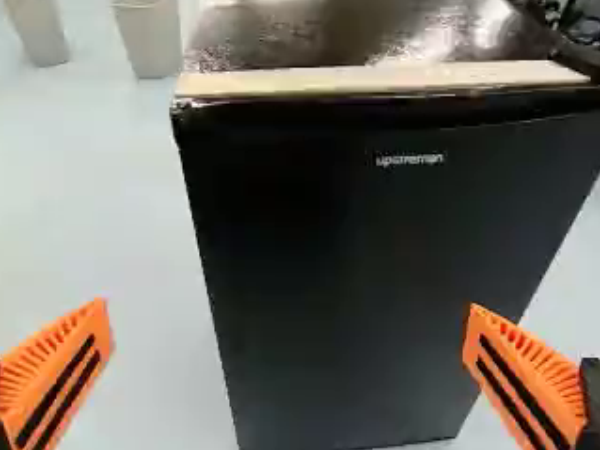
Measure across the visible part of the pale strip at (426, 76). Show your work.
Real span ≈ 43.0 cm
Opposite edges: (175, 86), (575, 71)
Apparent span = √((575 - 175)² + (86 - 71)²) = 400 px
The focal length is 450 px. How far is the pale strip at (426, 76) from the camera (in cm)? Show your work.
Depth = focal length × real span / apparent span = 450 × 43.0 / 400 = 48.4 cm
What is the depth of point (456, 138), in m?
0.464
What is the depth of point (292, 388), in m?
0.771
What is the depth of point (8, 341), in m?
1.149
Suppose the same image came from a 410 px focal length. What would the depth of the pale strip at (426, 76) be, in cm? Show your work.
Depth = focal length × real span / apparent span = 410 × 43.0 / 400 = 44.1 cm
